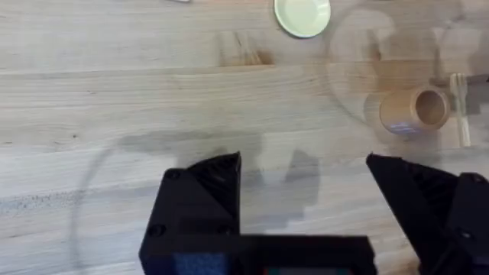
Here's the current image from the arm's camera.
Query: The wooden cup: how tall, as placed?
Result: Around 6.1 cm
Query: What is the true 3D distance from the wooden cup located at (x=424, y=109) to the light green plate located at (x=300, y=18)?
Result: Around 20.5 cm
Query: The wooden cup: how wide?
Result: Around 5.5 cm
